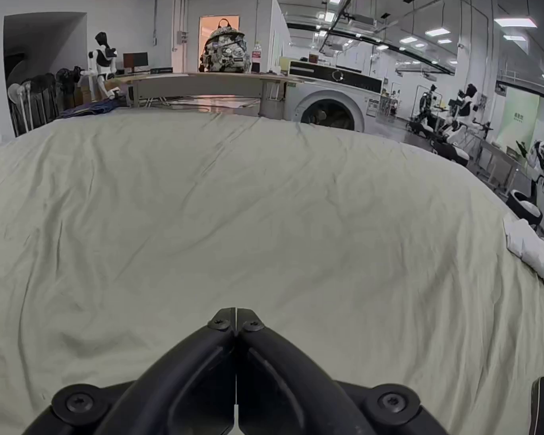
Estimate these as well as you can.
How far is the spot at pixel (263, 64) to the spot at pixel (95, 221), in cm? 647.7cm
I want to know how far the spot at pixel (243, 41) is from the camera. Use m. 1.009m
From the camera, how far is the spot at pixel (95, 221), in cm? 23.9cm
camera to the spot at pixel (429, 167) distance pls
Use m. 0.639m
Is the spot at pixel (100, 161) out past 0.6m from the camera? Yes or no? No
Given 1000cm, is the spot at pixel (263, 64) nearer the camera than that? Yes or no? Yes
